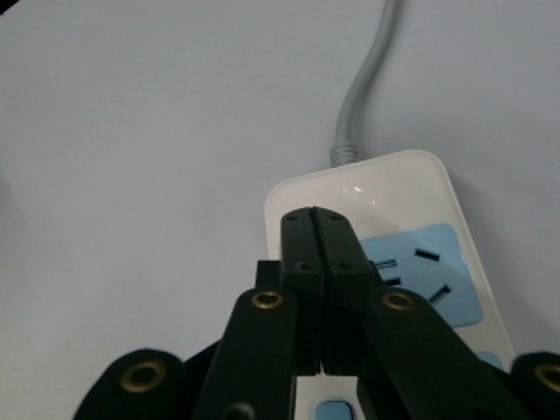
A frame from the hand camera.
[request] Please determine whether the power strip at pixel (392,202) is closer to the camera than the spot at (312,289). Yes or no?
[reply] no
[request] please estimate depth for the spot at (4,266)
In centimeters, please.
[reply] I'd estimate 22.2 centimeters.
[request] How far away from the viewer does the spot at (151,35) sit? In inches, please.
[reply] About 11.1 inches.
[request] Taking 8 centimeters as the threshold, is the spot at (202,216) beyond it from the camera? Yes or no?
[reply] yes
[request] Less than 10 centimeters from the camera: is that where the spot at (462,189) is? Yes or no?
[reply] no
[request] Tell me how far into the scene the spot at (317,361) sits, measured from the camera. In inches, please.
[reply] About 3.0 inches from the camera.
